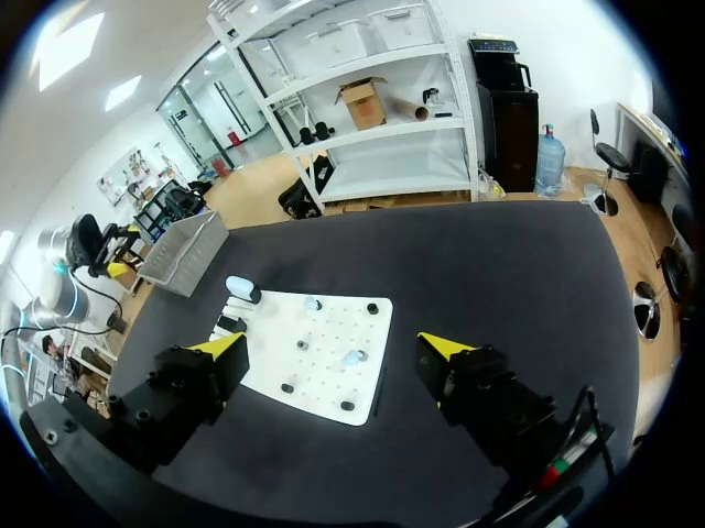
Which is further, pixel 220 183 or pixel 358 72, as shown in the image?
pixel 220 183

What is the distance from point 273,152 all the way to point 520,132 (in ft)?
12.416

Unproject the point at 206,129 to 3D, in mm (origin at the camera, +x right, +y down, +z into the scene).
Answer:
(-2461, -2379, 3358)

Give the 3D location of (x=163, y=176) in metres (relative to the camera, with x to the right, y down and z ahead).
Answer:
(-3.353, -1.537, 3.343)

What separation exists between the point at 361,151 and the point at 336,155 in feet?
0.801

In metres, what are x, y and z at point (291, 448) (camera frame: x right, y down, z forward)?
(-0.055, 0.225, 0.200)

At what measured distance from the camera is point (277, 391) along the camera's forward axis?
0.835ft

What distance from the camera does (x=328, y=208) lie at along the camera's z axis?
1.788 meters

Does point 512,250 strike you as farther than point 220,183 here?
No

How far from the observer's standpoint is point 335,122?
1601mm

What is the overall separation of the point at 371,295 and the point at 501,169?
1.431 metres

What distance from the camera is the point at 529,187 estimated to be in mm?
1121

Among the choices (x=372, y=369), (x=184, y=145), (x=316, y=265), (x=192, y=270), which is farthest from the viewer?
(x=184, y=145)

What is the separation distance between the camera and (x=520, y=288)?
22.2 centimetres

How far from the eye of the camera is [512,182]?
3.796ft

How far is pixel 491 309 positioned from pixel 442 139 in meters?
1.717

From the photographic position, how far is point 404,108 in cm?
111.1

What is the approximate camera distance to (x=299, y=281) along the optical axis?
1.226 ft

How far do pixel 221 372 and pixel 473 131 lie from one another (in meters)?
1.360

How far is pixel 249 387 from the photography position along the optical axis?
0.891ft

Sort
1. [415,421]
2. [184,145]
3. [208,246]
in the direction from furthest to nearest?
1. [184,145]
2. [208,246]
3. [415,421]

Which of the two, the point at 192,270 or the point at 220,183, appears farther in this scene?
the point at 220,183

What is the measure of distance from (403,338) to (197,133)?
467.1 cm
